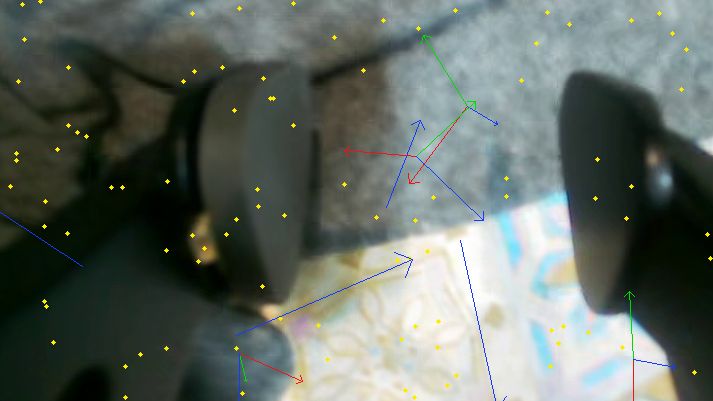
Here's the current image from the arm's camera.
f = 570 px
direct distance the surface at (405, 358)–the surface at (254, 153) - 116 mm
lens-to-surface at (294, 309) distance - 182 mm
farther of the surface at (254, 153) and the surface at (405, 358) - the surface at (405, 358)
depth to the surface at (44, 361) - 66 mm
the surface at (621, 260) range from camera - 87 mm
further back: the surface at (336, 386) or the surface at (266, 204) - the surface at (336, 386)
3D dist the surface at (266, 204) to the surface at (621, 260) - 58 mm
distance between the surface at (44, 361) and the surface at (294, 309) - 118 mm
